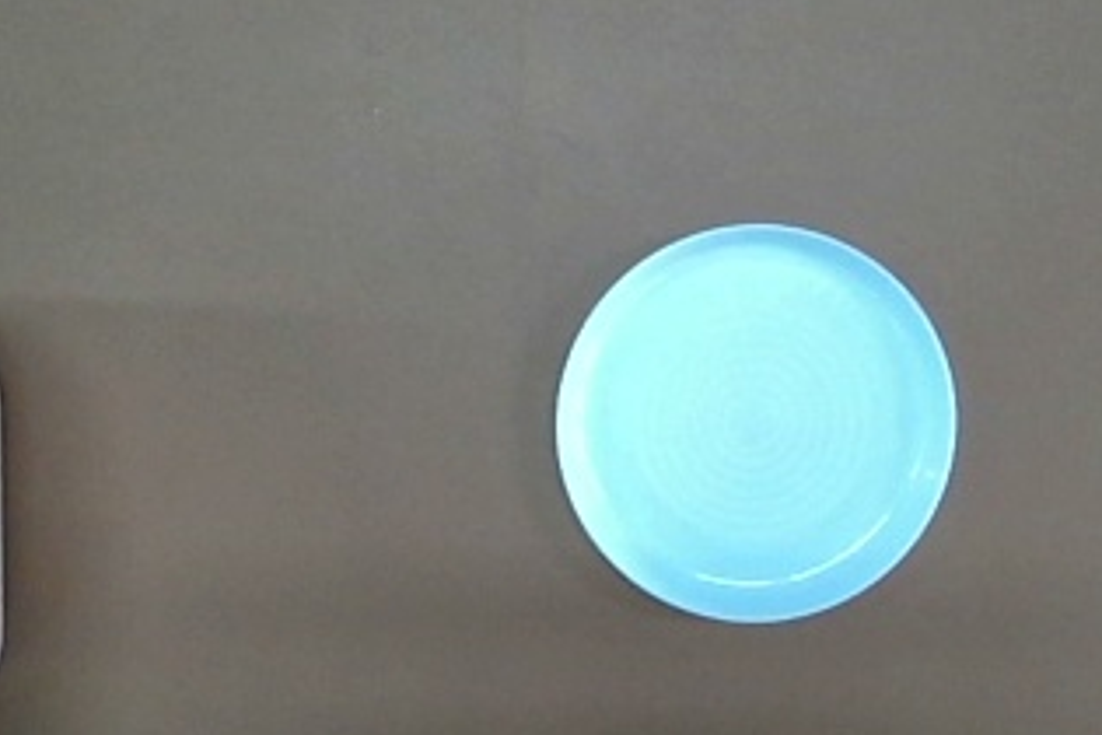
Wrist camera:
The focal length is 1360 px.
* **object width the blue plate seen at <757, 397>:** 18.5 cm
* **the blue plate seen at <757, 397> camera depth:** 63.9 cm
